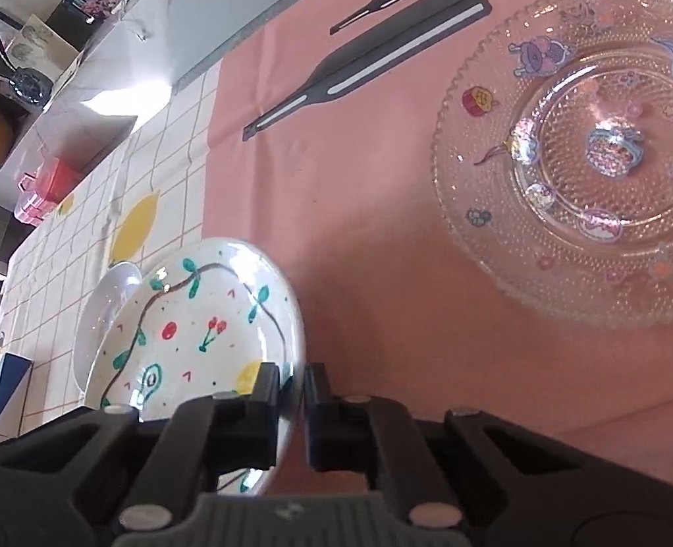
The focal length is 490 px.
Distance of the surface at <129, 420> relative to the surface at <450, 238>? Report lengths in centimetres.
about 13.8cm
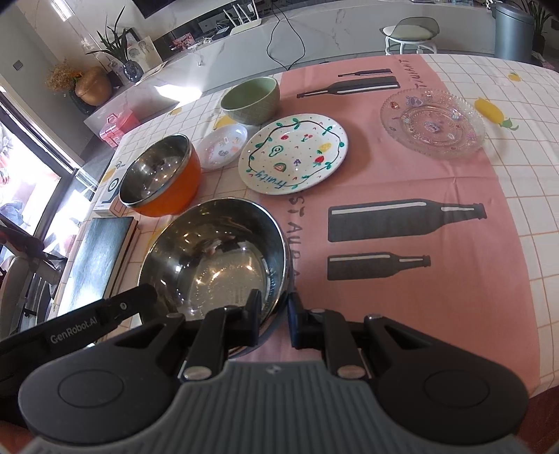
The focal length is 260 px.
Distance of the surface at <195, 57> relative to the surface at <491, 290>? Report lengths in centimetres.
about 170.2cm
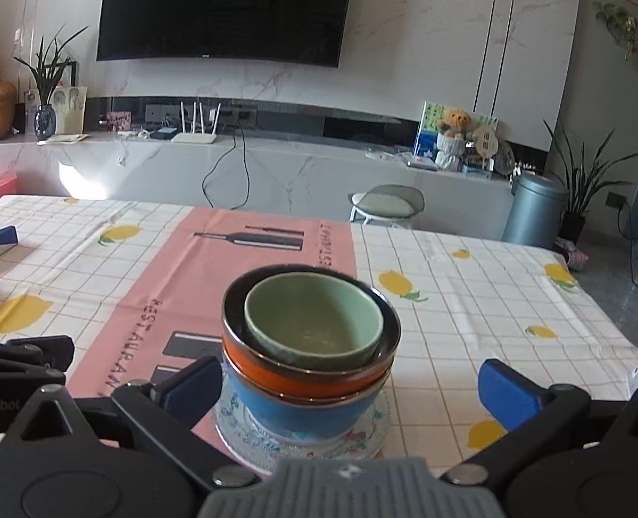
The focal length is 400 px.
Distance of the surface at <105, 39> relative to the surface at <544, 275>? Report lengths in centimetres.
about 199.0cm
